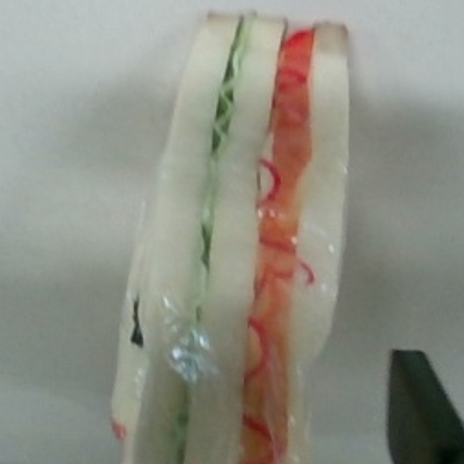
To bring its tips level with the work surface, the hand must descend 3 in.
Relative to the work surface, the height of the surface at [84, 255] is 0 in.
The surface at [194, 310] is 3 in above the work surface.
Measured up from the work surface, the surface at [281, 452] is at 3 in.
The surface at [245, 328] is 3 in above the work surface.
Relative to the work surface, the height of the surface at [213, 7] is 0 in.
